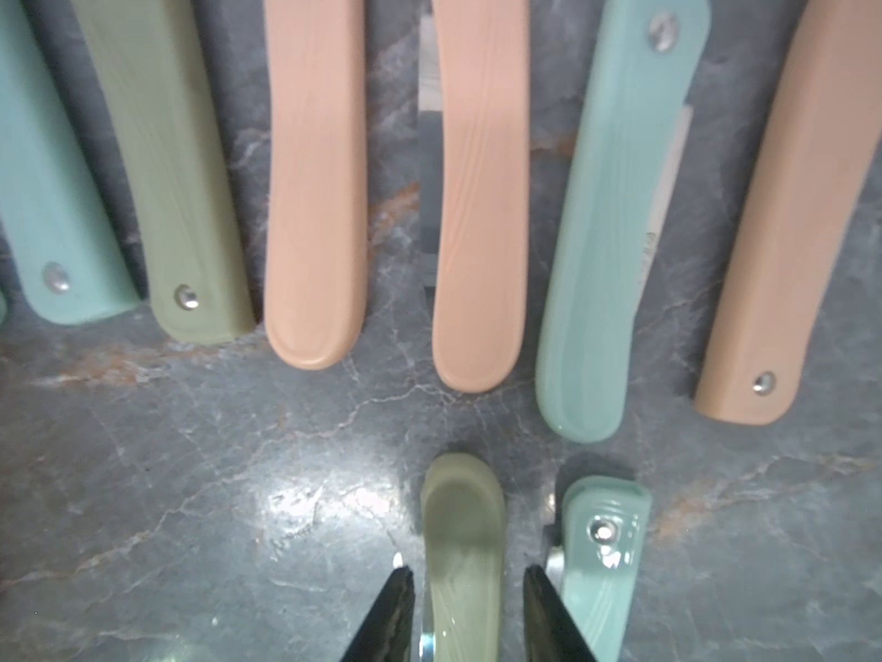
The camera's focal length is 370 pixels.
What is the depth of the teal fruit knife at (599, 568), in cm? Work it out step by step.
Physical size ≈ 2.4 cm
Edge pixels: (548, 557), (636, 576)
Apparent size = √((636 − 548)² + (576 − 557)²) = 90 px
Depth = focal length × physical size ÷ apparent size = 370 × 2.4 ÷ 90 = 9.9 cm
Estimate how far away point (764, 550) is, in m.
0.11
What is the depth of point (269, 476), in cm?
10.7
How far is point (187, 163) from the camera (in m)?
0.08
